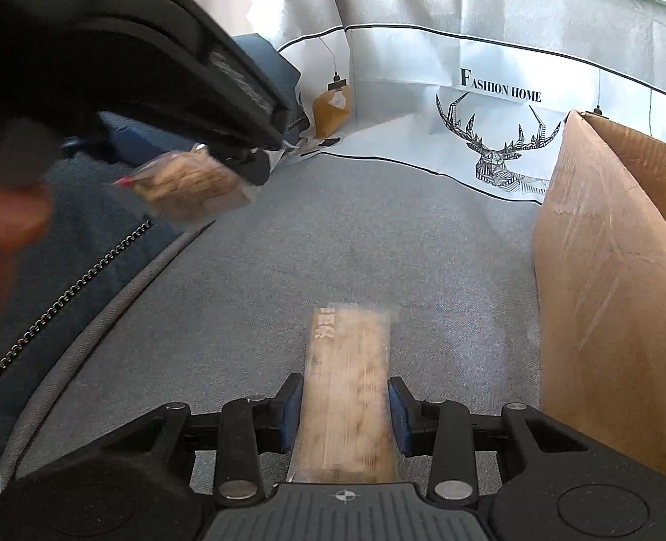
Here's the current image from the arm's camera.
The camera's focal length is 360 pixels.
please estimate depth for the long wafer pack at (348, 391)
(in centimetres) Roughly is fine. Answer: Approximately 12 cm
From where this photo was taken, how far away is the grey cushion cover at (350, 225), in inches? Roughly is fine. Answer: Approximately 13 in
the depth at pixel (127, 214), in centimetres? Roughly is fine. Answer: Approximately 25 cm
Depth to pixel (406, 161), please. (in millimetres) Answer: Approximately 409 mm
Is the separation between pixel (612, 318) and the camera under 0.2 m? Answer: Yes
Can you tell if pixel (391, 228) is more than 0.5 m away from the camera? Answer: No
